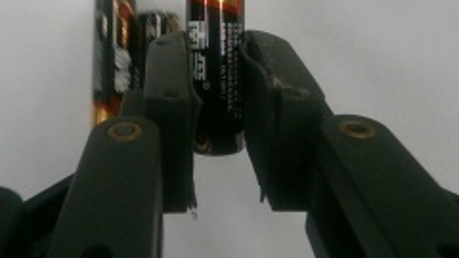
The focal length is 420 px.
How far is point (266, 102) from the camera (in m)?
0.08
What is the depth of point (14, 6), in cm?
15.4
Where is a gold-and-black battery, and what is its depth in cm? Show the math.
Pixel: (217, 43)
Endpoints: (190, 47), (241, 47)
Apparent size = 241 − 190 = 51 px
Real size ≈ 1.2 cm
Depth = focal length × real size ÷ apparent size = 420 × 1.2 ÷ 51 = 9.9 cm
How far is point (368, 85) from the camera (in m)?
0.14
